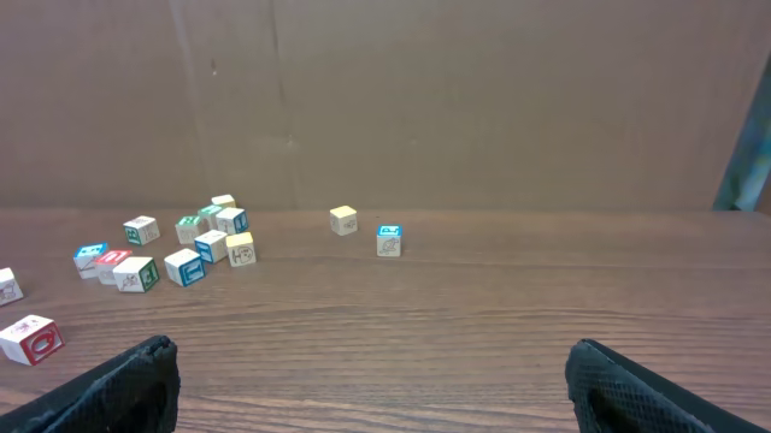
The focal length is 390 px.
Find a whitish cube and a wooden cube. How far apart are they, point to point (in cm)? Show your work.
Whitish cube: pixel (186, 270), depth ≈ 45.4 cm
Wooden cube: pixel (135, 272), depth ≈ 43.5 cm
Difference in the image plane ≈ 4.8 cm
Depth difference = 45.4 - 43.5 = 1.9 cm
Straight-line distance = sqrt(difference in the image plane^2 + depth difference^2) = sqrt(4.8^2 + 1.9^2) = 5.2 cm
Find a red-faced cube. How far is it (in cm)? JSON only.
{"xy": [30, 338], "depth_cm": 34.2}
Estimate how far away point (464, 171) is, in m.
0.606
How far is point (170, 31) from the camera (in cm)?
55.2
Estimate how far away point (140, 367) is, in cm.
8.0
